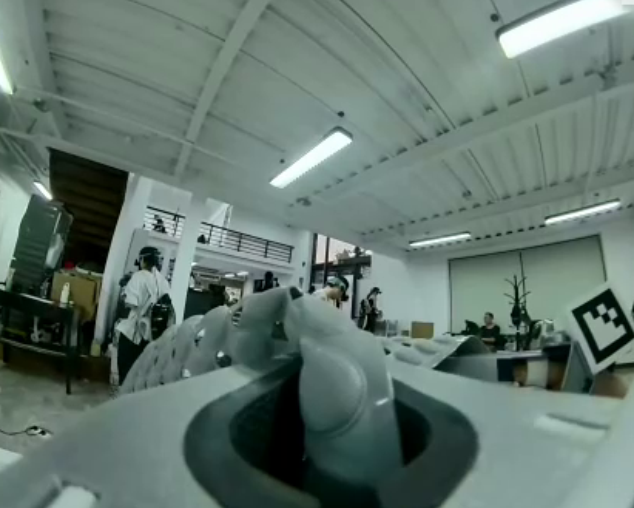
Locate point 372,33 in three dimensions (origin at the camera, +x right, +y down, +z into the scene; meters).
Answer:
(0.343, -1.369, 1.070)

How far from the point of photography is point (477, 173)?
2.357 m

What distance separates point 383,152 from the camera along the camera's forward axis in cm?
225.4

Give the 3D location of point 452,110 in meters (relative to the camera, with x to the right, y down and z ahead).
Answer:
(1.142, -1.195, 1.575)

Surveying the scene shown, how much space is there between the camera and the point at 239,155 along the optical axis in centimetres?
251.5

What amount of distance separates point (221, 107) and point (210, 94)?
1.110 feet

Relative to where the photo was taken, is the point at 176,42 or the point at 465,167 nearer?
the point at 176,42

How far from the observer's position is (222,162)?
105.20 inches

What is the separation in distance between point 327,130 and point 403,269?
3766 millimetres

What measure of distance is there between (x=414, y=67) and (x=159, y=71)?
1.972 m

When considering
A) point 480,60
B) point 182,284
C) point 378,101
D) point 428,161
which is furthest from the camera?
point 182,284

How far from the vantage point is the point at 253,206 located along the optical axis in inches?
136.01

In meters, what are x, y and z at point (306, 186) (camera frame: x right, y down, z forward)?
(-0.151, -0.938, 3.118)

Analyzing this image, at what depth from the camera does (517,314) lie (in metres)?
2.462

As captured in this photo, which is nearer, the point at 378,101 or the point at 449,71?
the point at 449,71

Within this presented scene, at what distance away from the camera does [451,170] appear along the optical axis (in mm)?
2390

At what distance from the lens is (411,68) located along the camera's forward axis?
1282 mm

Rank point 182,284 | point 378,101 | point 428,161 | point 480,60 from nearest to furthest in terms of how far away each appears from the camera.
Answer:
point 480,60 → point 378,101 → point 428,161 → point 182,284

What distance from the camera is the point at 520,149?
180.3cm

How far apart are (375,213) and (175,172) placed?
3.096 m

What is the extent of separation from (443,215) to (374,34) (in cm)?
317.1

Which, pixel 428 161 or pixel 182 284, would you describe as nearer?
pixel 428 161

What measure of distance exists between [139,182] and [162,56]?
2061 mm
